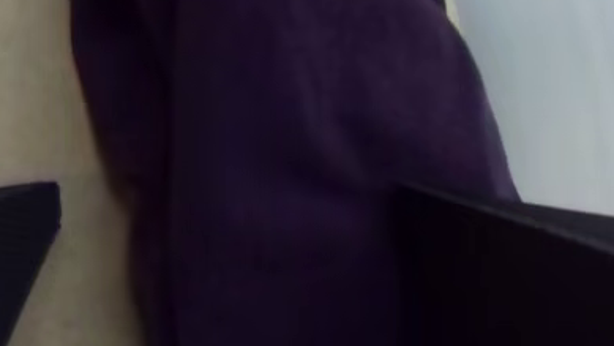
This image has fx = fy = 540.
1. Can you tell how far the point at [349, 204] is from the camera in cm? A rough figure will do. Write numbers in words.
Eleven centimetres.
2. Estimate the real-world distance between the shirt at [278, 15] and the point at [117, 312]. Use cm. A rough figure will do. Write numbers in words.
Nine centimetres.
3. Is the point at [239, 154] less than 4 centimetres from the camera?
No.
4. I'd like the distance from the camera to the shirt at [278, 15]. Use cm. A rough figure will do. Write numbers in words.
Ten centimetres.
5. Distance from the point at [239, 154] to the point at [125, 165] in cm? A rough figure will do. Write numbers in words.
Four centimetres.
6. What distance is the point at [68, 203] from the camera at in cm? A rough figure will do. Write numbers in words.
Thirteen centimetres.
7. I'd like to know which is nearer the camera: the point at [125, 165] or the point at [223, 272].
The point at [223, 272].
